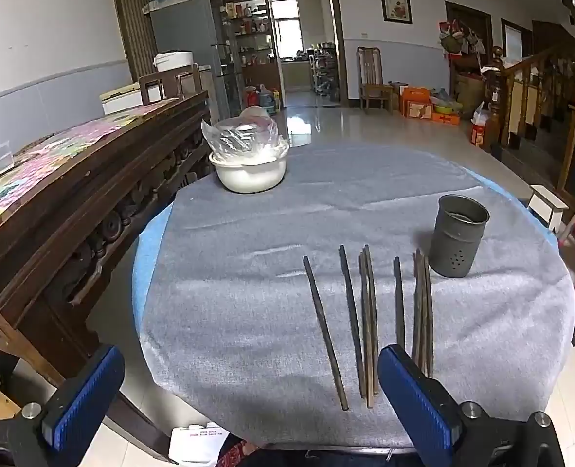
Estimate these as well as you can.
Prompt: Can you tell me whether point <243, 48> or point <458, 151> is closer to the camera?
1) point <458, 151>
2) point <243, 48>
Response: 1

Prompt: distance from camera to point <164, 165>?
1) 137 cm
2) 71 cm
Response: 2

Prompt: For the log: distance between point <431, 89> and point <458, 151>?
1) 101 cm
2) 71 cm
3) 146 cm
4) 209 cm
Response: 4

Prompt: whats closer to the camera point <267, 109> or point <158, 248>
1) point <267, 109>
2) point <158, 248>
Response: 2

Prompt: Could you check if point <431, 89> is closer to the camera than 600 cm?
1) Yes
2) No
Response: 1

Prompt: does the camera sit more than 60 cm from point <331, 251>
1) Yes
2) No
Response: 2

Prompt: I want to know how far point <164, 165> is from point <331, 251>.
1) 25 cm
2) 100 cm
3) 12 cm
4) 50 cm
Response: 4

